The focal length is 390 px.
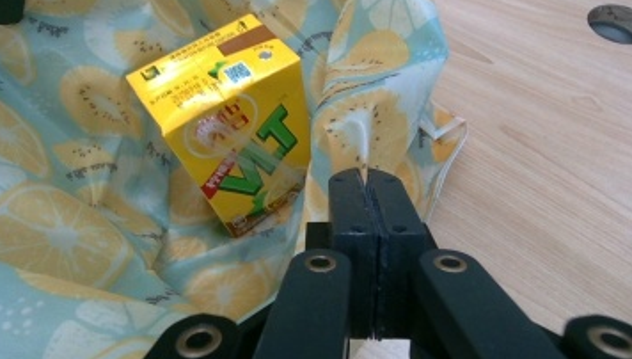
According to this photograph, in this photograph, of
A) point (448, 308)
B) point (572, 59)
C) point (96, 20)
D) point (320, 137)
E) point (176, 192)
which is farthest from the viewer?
point (572, 59)

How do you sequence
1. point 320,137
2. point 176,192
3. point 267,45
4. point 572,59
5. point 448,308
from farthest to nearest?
1. point 572,59
2. point 176,192
3. point 267,45
4. point 320,137
5. point 448,308

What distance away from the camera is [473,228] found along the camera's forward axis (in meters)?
0.23

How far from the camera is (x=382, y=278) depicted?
0.259ft

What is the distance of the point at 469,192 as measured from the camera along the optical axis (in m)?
0.24

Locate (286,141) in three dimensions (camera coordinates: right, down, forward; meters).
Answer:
(-0.015, -0.019, 0.195)

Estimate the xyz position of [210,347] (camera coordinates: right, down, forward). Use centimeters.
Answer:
(-1.5, 2.4, 5.6)

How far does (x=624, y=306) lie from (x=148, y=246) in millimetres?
268

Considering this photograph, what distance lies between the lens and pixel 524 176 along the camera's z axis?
24.7 cm

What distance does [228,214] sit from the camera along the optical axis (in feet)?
0.69

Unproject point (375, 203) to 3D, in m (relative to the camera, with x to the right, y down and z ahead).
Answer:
(0.014, 0.006, 0.091)

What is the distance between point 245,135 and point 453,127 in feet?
0.49

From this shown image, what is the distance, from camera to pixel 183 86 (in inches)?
6.13

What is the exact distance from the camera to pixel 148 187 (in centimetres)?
23.8

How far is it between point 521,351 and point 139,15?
217 millimetres

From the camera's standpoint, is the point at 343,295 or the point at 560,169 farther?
the point at 560,169

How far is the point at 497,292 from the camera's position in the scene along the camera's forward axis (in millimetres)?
61

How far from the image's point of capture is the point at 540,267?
218 mm

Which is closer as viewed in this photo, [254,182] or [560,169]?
[254,182]

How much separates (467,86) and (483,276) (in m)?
0.25

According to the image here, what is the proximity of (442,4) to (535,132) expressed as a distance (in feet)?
0.48

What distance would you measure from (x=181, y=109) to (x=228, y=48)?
0.04 metres

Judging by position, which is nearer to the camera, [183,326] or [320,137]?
[183,326]
